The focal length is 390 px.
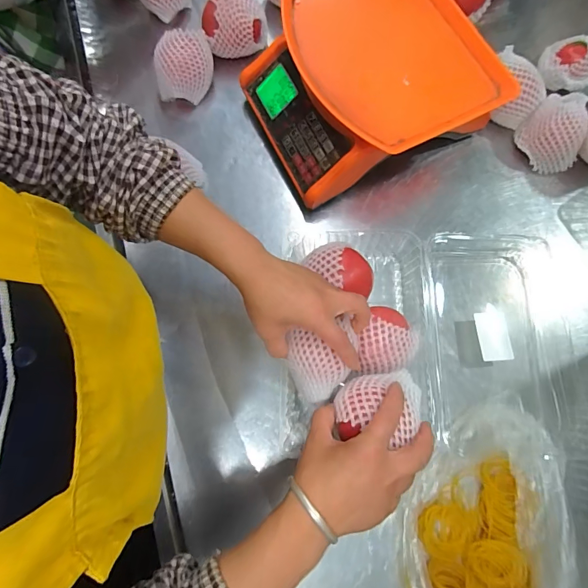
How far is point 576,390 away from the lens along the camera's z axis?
1.607 ft

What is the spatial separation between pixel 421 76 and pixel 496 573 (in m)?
0.576

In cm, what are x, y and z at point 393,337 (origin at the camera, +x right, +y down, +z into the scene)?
(11.1, 4.8, 43.9)

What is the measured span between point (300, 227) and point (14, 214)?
1.284 feet

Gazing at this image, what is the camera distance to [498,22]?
63.8 cm

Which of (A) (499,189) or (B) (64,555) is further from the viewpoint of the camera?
(A) (499,189)

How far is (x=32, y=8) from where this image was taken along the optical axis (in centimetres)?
58.1

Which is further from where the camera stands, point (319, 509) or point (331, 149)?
point (331, 149)

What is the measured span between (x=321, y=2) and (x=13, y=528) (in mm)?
603

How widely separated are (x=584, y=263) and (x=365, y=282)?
0.315 m

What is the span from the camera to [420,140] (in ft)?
1.457

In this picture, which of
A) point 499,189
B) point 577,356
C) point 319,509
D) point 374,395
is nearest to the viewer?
point 319,509

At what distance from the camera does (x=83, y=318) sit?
8.99 inches

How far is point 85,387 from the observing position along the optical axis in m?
0.222

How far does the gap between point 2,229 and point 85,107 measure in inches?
6.48

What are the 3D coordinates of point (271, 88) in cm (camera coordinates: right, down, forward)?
(-3.4, -29.8, 54.7)

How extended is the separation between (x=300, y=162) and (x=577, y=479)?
20.74 inches

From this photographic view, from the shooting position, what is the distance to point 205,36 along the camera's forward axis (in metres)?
0.562

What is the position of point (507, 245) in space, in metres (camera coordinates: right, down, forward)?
(0.293, -0.067, 0.531)

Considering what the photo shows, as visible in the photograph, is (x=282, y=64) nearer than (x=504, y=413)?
No

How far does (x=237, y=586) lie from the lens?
308mm

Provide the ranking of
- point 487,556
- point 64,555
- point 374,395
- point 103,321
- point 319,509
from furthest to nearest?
point 487,556 → point 374,395 → point 319,509 → point 103,321 → point 64,555

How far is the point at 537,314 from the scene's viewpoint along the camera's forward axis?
0.520m
